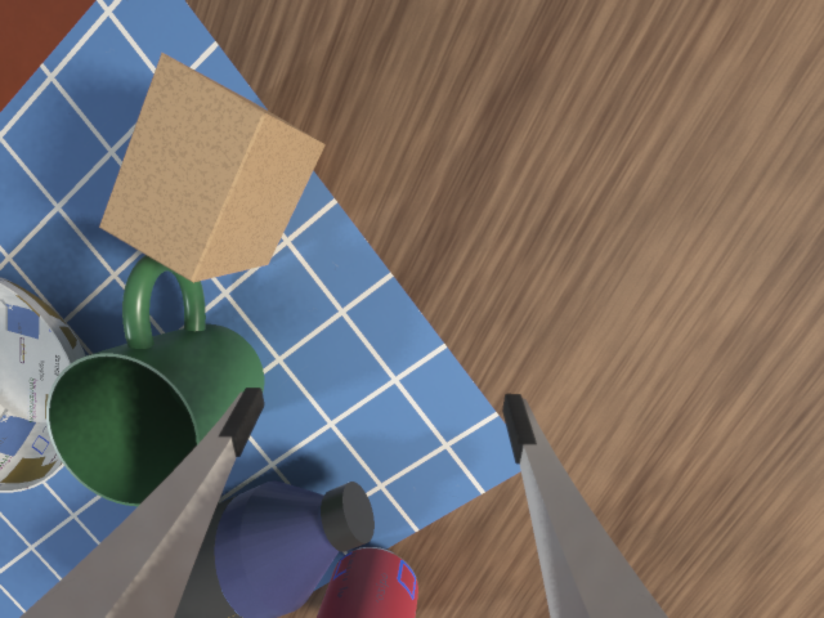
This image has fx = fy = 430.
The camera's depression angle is 76 degrees.
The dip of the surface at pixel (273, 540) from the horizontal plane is 46 degrees.
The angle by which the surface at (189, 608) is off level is 8 degrees.
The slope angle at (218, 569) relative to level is 29 degrees.
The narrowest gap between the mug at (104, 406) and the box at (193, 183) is 0.6 cm.
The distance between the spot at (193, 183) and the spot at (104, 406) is 13.1 cm.
